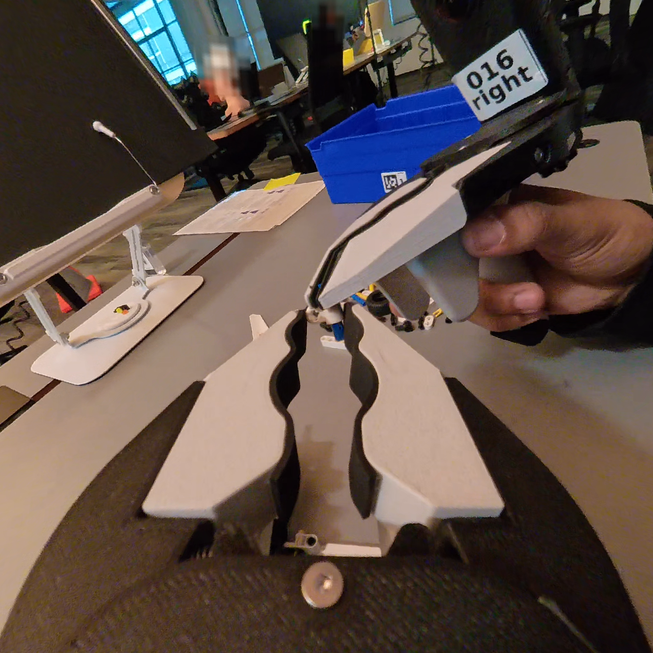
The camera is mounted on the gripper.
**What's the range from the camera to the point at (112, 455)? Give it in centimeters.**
31.0cm

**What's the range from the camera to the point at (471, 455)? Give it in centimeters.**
7.2cm

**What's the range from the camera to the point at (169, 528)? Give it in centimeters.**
5.9cm

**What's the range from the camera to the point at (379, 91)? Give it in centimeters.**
407.0cm

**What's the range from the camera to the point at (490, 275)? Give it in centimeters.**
19.0cm

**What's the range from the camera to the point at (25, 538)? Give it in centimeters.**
26.6cm

